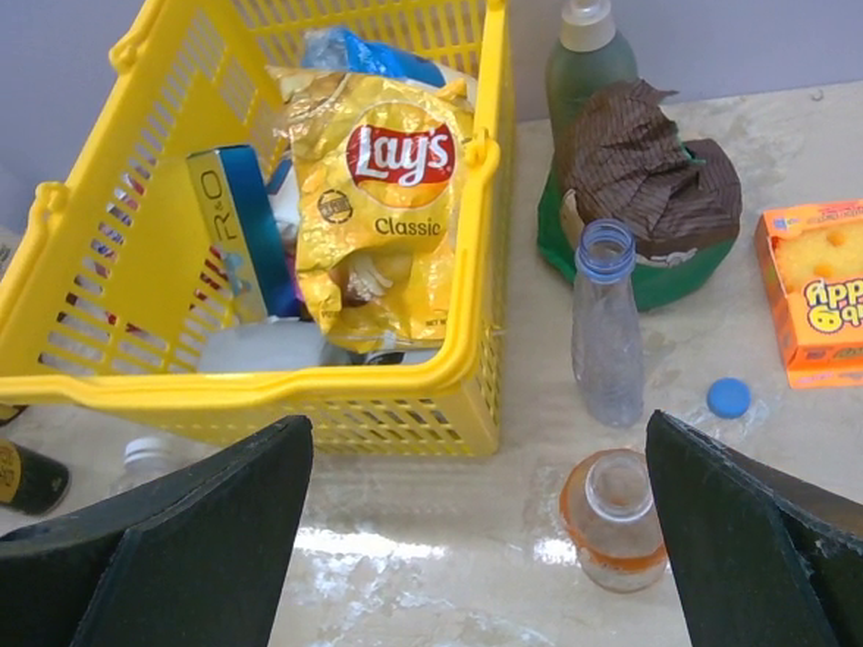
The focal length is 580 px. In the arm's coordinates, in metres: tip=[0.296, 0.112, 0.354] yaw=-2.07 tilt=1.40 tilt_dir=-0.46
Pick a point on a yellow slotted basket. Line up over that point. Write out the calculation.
Yellow slotted basket: pixel (112, 289)
Where the gripper would land: (587, 596)
Error right in the picture ≈ -0.314 m
Error up in the picture ≈ 0.196 m
Picture right, in the arm's axes = (cos(yaw), sin(yaw)) = (cos(-2.07), sin(-2.07)) = (-0.479, -0.878)
Picture up, in the arm's axes = (-sin(yaw), cos(yaw)) = (0.878, -0.479)
Move = error right × picture right + error up × picture up = -0.314 × (-0.479, -0.878) + 0.196 × (0.878, -0.479) = (0.322, 0.182) m
New position = tip + move = (0.296, 0.112) + (0.322, 0.182) = (0.618, 0.294) m
Length of the move = √(0.322² + 0.182²) = 0.370 m
Lined up before moving (within 0.02 m)? 0.370 ≥ 0.02, so no
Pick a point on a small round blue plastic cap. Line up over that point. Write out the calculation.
Small round blue plastic cap: pixel (728, 395)
Where the gripper would land: (587, 596)
Error right in the picture ≈ 0.129 m
Error up in the picture ≈ 0.146 m
Picture right, in the arm's axes = (cos(yaw), sin(yaw)) = (cos(-2.07), sin(-2.07)) = (-0.479, -0.878)
Picture up, in the arm's axes = (-sin(yaw), cos(yaw)) = (0.878, -0.479)
Move = error right × picture right + error up × picture up = 0.129 × (-0.479, -0.878) + 0.146 × (0.878, -0.479) = (0.066, -0.183) m
New position = tip + move = (0.296, 0.112) + (0.066, -0.183) = (0.362, -0.071) m
Length of the move = √(0.066² + (-0.183)²) = 0.195 m
Lined up before moving (within 0.02 m)? 0.195 ≥ 0.02, so no
